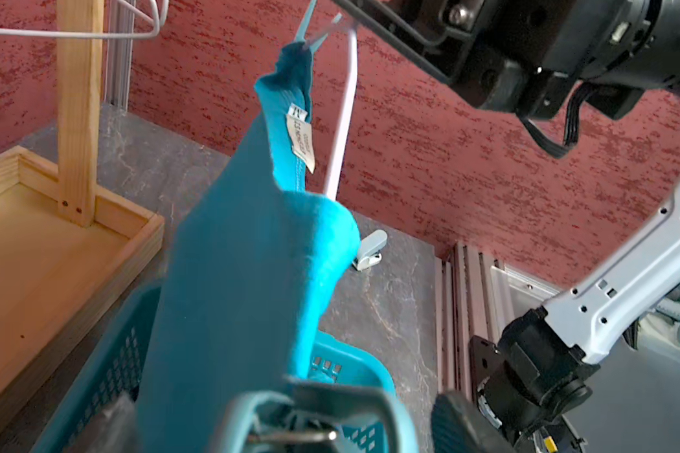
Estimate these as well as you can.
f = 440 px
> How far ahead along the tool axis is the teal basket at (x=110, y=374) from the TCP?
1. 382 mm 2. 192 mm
2
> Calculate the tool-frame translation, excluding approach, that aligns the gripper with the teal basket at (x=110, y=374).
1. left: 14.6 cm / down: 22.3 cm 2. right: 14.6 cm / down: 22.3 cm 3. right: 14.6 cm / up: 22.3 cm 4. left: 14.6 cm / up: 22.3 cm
1
